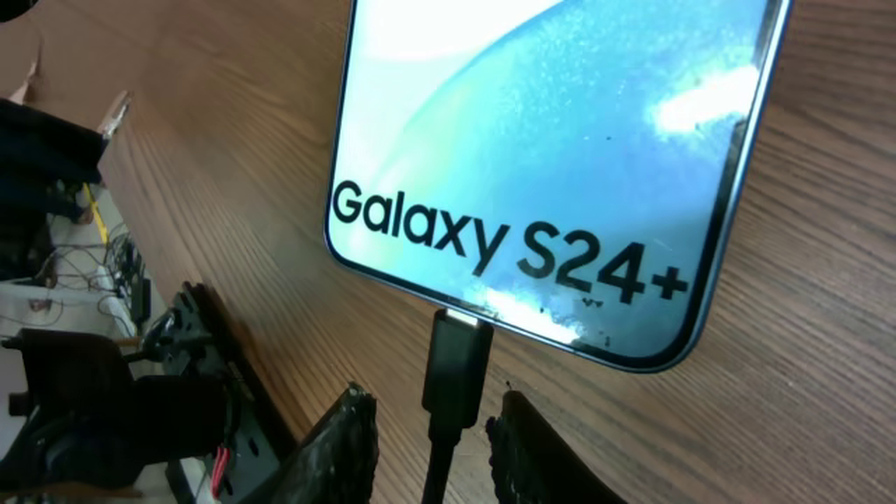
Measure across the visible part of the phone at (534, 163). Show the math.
Physical span ≈ 7.2 cm
Endpoints: (335, 138), (739, 189)
Span in pixels = √((739 - 335)² + (189 - 138)²) = 407 px
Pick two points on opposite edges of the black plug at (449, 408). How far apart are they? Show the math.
Physical span ≈ 1.1 cm
Endpoints: (423, 404), (477, 413)
Span in pixels = √((477 - 423)² + (413 - 404)²) = 55 px
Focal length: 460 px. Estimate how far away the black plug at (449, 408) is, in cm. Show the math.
Depth = focal length × physical span / span in pixels = 460 × 1.1 / 55 = 9.2 cm
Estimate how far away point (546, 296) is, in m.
0.072
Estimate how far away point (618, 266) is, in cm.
6.6
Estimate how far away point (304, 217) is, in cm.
40.8
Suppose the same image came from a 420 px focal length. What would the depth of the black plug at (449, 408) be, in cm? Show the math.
Depth = focal length × physical span / span in pixels = 420 × 1.1 / 55 = 8.4 cm
